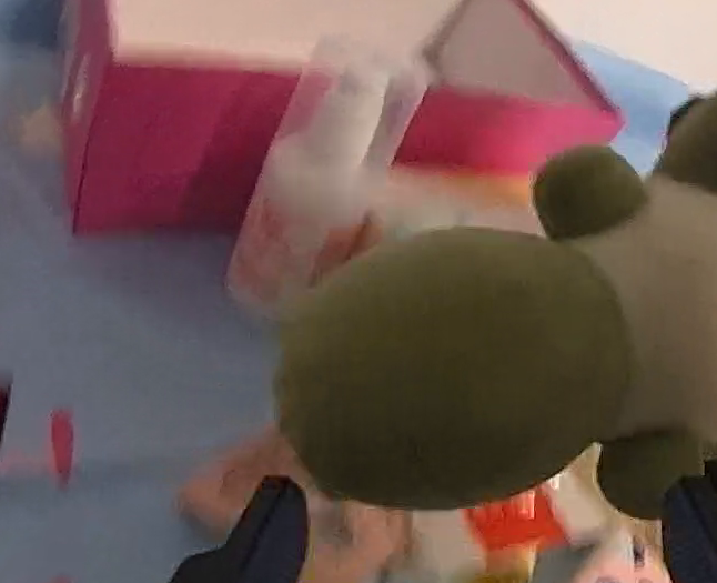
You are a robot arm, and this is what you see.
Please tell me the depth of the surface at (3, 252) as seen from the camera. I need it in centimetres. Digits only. 25.7
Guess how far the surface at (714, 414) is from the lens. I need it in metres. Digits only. 0.118
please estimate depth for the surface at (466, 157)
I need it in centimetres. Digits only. 33.2
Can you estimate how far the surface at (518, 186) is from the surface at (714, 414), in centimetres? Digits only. 23.8
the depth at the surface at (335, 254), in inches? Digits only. 10.6
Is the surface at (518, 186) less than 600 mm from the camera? Yes.
